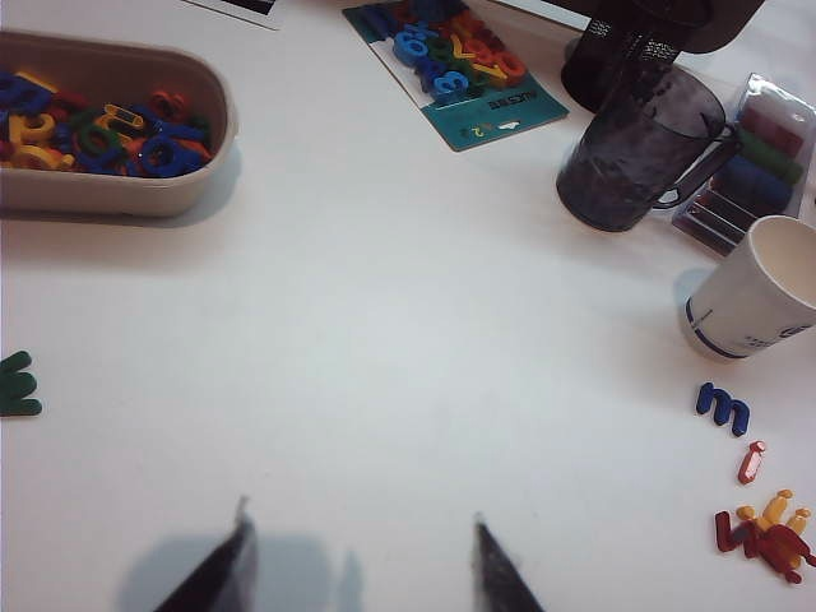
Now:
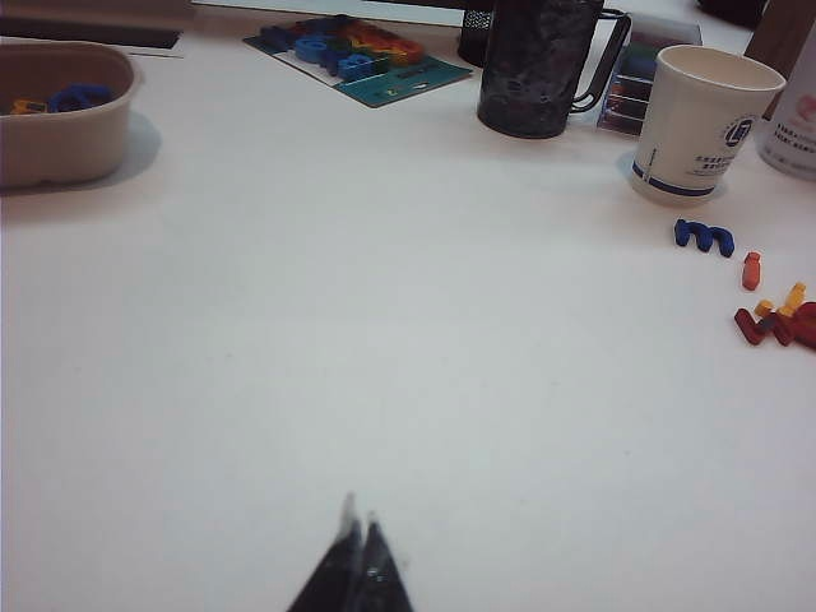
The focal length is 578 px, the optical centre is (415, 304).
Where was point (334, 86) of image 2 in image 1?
[423, 108]
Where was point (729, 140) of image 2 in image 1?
[783, 334]
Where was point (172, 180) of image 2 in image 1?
[245, 229]
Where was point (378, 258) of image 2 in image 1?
[417, 374]
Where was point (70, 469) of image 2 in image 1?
[127, 578]
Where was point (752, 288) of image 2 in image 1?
[745, 483]
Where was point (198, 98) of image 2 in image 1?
[284, 104]
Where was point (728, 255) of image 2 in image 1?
[738, 435]
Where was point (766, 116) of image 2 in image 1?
out of view
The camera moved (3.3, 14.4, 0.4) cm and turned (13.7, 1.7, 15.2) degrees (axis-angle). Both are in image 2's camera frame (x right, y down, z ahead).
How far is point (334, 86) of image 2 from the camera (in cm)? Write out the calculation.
Same point in image 1: (423, 108)
Lens distortion: small
Without the rotation = (423, 108) rotated by (-13.7, -1.7, -15.2) degrees = (375, 258)
Disparity in y = 258 - 86 = 172 px
Pixels from centre = 258 - 304 = -46 px
Depth = (focal length * move down - pixels from centre * move ahead) / disparity = (578 * 14.4 - (-46) * 0.4) / 172 = (8323.2 - (-18.4)) / 172 = 8341.6 / 172 = 48.5 cm
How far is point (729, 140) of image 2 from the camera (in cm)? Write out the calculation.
Same point in image 1: (783, 334)
Lens distortion: small
Without the rotation = (783, 334) rotated by (-13.7, -1.7, -15.2) degrees = (780, 376)
Disparity in y = 376 - 140 = 236 px
Pixels from centre = 376 - 304 = 72 px
Depth = (focal length * move down - pixels from centre * move ahead) / disparity = (578 * 14.4 - 72 * 0.4) / 236 = (8323.2 - 28.8) / 236 = 8294.4 / 236 = 35.1 cm
